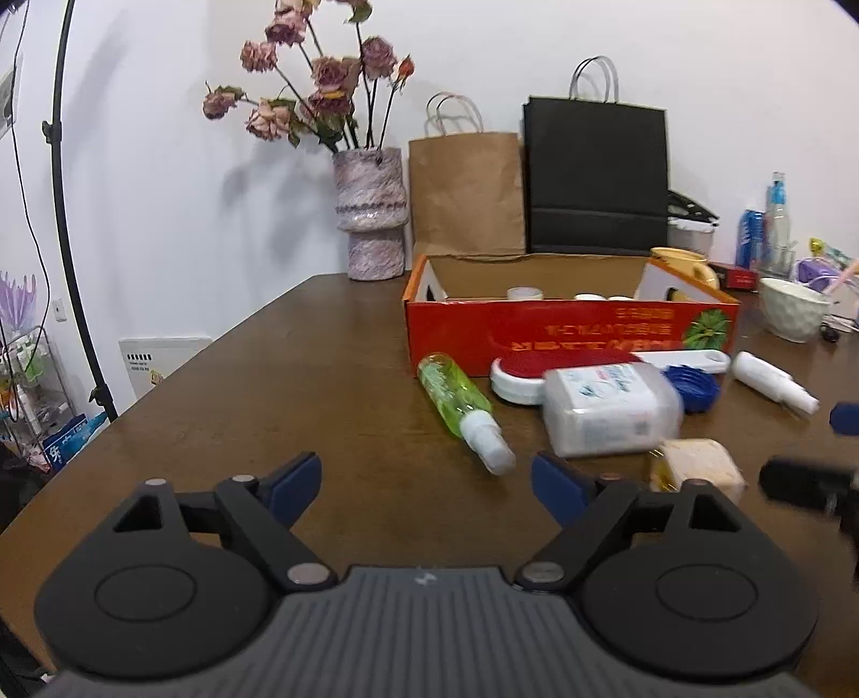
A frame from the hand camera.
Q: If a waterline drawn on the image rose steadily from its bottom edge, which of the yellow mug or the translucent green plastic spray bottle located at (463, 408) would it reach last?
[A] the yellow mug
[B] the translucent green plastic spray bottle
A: A
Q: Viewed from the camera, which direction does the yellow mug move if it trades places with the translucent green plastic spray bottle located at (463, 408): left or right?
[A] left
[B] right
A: A
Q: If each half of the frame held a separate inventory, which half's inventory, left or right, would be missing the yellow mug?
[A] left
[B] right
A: A
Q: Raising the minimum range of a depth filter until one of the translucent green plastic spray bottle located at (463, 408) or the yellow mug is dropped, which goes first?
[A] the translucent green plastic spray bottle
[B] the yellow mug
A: A
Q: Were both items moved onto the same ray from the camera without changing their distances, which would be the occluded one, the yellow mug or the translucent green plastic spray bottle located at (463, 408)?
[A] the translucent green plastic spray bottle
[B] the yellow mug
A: B
